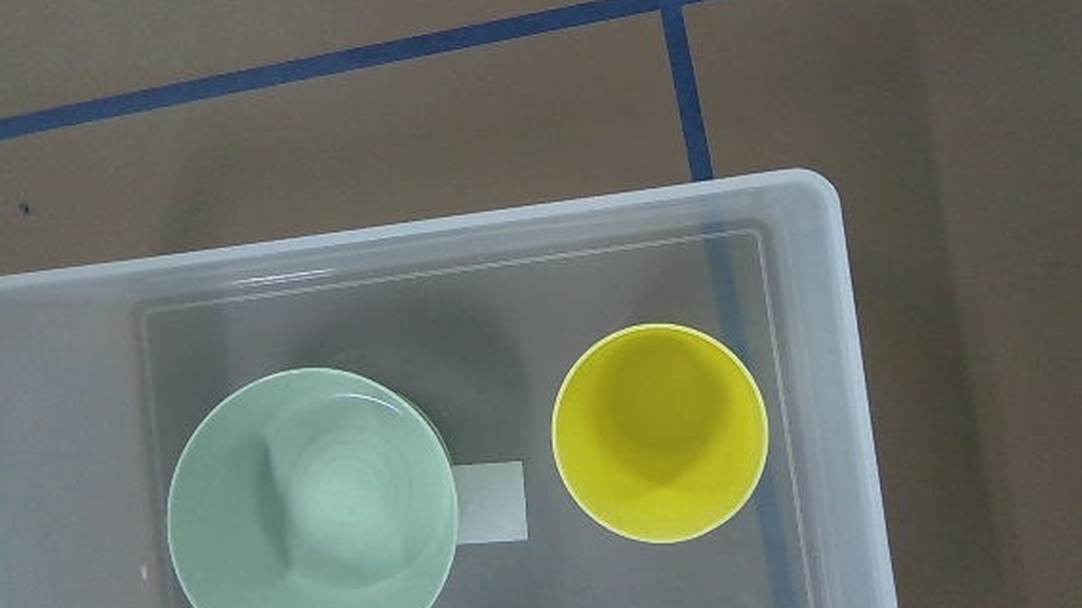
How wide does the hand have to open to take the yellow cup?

About 7.7 cm.

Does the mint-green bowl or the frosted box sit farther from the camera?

The mint-green bowl.

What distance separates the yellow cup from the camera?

About 38.7 cm.

